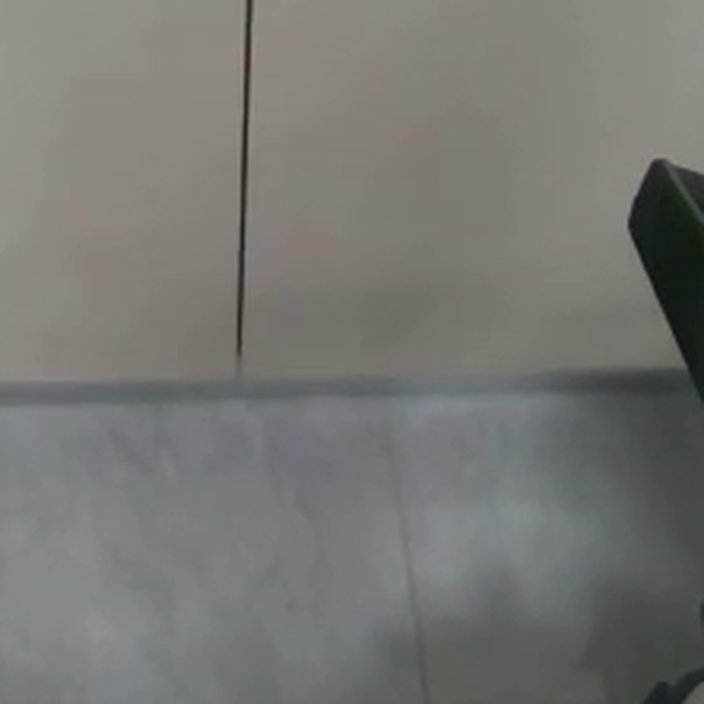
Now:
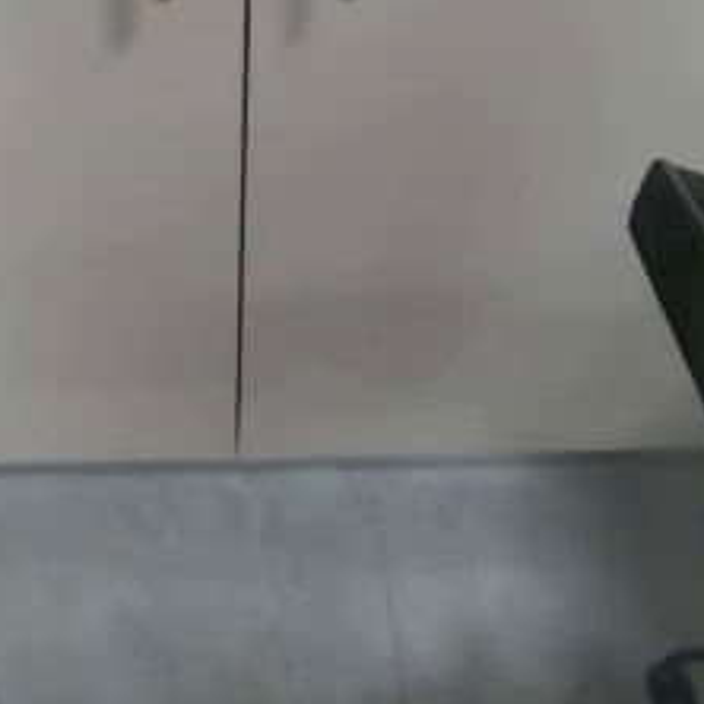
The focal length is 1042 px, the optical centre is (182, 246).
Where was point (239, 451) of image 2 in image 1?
[241, 372]
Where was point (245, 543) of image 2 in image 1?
[247, 475]
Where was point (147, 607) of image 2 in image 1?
[139, 543]
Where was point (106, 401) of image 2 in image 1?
[92, 308]
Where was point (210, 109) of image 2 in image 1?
out of view
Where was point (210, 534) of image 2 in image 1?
[209, 465]
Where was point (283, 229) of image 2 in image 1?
[293, 93]
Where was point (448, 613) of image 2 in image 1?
[470, 549]
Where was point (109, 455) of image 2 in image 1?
[96, 373]
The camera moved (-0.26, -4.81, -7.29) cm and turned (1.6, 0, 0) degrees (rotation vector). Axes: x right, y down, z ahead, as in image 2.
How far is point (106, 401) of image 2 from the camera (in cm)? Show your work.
Same point in image 1: (92, 308)
Lens distortion: small
Corrected for the turn = (92, 308) rotated by (-1.6, 0, 0) degrees = (92, 337)
Shift in y = 337 - 401 = -64 px
Pixels from centre = 337 - 246 = 91 px
Depth = (focal length × move down - pixels from centre × move ahead) / shift = (1042 × (-4.81) - 91 × (-7.29)) / (-64) = (-5012.02 - (-663.39)) / (-64) = -4348.63 / (-64) = 67.9 cm
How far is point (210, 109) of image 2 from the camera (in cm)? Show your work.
Same point in image 1: out of view, so can't triangulate
Depth by eye ≈ 49.5 cm
